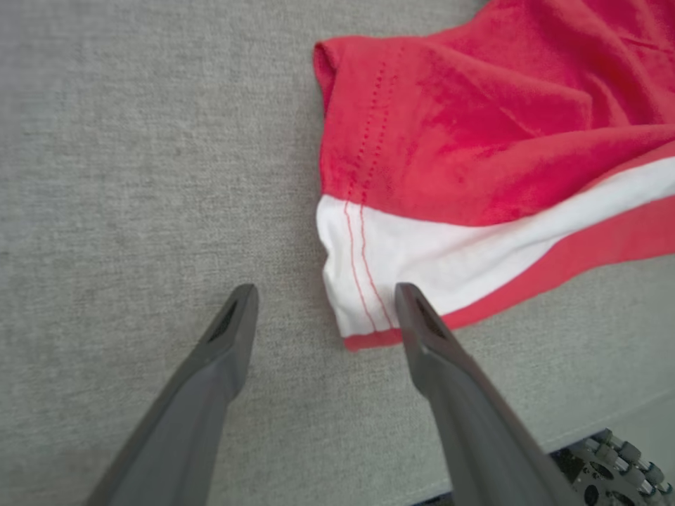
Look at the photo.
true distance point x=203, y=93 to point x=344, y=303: 0.086 meters
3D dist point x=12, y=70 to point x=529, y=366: 0.219 meters
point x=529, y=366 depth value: 0.151 meters
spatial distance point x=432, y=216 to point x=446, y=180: 0.014 meters
